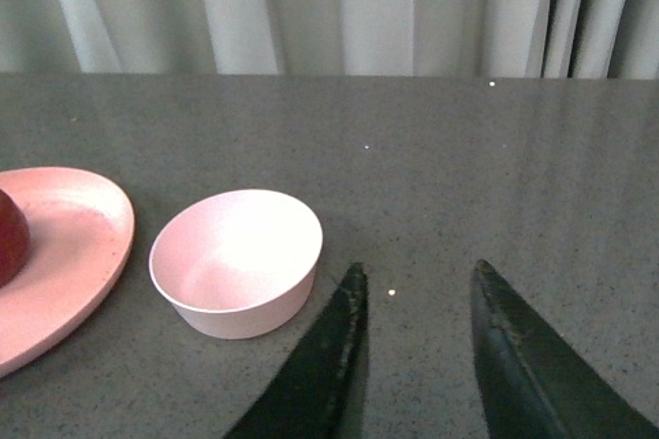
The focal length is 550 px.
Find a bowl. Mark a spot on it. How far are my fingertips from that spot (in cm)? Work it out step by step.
Where the fingertips would meet: pixel (417, 276), depth ≈ 10.0 cm
Bowl: pixel (234, 264), depth ≈ 42.7 cm
Forward = object depth - fingertip depth = 42.7 - 10.0 = 32.7 cm
Right of the fingertips ≈ -11.8 cm
Down from the fingertips ≈ 6.4 cm
Distance = √(forward² + right² + down²) = √(32.7² + (-11.8)² + 6.4²) = 35.3 cm
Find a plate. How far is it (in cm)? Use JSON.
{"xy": [67, 278], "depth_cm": 41.4}
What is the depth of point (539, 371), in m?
0.070
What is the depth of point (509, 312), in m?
0.082
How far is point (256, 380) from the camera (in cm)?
34.5
